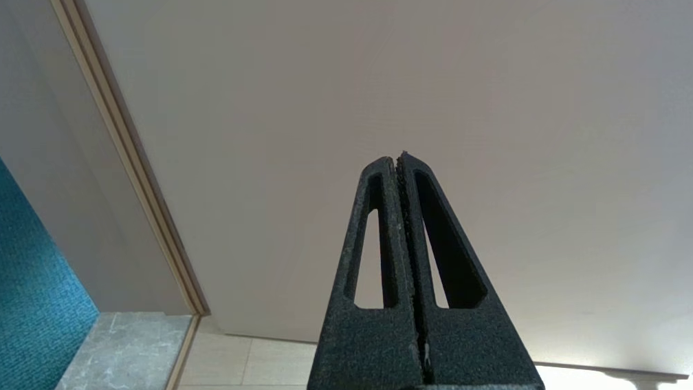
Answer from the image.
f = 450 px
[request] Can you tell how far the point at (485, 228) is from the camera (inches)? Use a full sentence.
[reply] Along the camera's viewing axis, the point at (485, 228) is 26.8 in out.
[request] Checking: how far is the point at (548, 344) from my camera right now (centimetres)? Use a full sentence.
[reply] The point at (548, 344) has a depth from the camera of 81.6 cm.
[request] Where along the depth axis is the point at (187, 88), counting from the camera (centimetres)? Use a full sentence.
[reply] The camera is separated from the point at (187, 88) by 62.5 cm.
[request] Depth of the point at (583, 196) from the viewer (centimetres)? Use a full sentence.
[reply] The point at (583, 196) sits 61.7 cm from the camera.
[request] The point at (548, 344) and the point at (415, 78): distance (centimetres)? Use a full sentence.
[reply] A string stretched from the point at (548, 344) to the point at (415, 78) would measure 57.0 cm.
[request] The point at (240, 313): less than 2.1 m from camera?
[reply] yes
